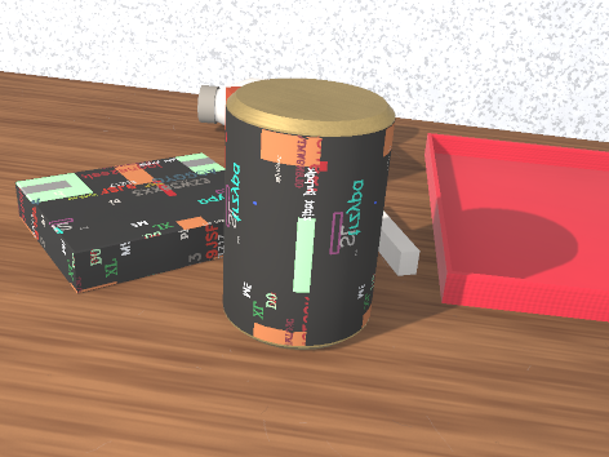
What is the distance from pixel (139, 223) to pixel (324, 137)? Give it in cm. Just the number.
14.4
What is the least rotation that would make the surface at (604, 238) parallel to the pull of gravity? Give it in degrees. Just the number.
90
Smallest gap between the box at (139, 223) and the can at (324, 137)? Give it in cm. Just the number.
2.9
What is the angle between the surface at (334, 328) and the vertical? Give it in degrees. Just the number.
0
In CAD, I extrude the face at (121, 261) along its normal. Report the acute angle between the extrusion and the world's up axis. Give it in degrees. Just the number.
90
